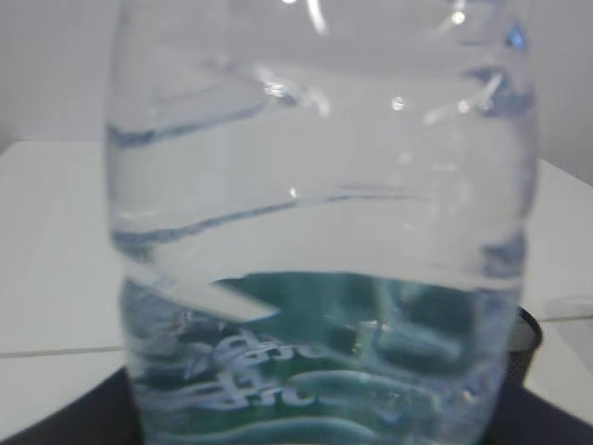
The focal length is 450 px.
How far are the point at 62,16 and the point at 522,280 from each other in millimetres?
876

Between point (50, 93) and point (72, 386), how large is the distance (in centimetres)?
67.0

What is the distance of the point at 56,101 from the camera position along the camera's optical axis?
899 millimetres

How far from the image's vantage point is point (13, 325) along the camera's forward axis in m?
0.47

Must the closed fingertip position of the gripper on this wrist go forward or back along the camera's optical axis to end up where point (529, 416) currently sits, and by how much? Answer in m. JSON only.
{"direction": "back", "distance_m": 0.053}

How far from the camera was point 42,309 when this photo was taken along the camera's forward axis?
1.641 ft

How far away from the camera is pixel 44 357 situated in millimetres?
440

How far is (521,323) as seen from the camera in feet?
1.30

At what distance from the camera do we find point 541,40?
1035mm

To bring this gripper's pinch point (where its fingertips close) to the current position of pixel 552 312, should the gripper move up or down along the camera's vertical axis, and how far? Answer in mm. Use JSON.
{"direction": "down", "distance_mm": 99}

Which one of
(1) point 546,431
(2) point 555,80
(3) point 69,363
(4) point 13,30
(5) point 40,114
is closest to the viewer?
(1) point 546,431

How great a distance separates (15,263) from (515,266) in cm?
66.2

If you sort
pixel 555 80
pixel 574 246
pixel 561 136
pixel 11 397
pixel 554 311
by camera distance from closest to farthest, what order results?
pixel 11 397, pixel 554 311, pixel 574 246, pixel 555 80, pixel 561 136

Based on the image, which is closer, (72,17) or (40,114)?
(72,17)

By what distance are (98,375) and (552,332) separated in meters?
0.50

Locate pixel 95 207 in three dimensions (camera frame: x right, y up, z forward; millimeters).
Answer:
(-312, 0, 712)

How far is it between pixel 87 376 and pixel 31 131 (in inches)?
26.49

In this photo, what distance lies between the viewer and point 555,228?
30.84 inches

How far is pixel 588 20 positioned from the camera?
3.394 feet

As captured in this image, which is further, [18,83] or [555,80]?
[555,80]

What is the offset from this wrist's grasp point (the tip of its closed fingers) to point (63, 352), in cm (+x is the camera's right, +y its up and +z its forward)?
(-23.0, -11.1, 32.9)

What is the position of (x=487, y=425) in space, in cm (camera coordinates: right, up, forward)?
(2.8, -3.2, 6.7)

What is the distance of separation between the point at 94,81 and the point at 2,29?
17.0 cm

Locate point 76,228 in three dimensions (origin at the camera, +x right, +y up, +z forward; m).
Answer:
(-0.313, -0.030, 0.653)

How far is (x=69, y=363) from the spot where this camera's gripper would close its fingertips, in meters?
0.40

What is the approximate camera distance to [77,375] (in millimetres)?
424

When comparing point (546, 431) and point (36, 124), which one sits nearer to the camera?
point (546, 431)
